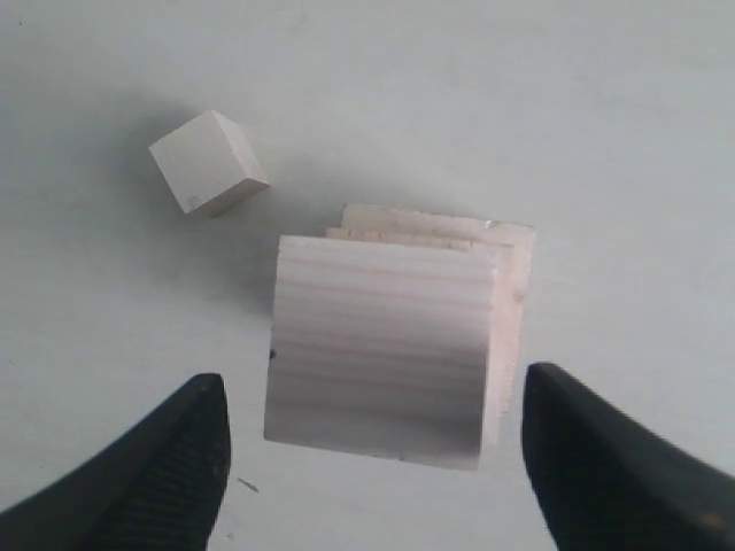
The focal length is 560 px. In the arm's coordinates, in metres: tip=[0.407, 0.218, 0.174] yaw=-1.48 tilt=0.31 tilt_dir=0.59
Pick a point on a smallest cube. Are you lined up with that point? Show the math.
Smallest cube: pixel (208, 163)
Spot straight below the gripper: (379, 394)
Error right in the image ~ -0.109 m
Error up in the image ~ 0.064 m
Image right, in the arm's axes = (cos(yaw), sin(yaw)) = (cos(-1.48), sin(-1.48)) = (0.091, -0.996)
Image up, in the arm's axes = (-sin(yaw), cos(yaw)) = (0.996, 0.091)
Move = error right * image right + error up * image up = -0.109 * (0.091, -0.996) + 0.064 * (0.996, 0.091) = (0.054, 0.114) m
Target = tip + move = (0.407, 0.218) + (0.054, 0.114) = (0.461, 0.332) m
Distance to move = sqrt(0.054**2 + 0.114**2) = 0.126 m
Lined up (within 0.02 m)? 0.126 >= 0.02, so no
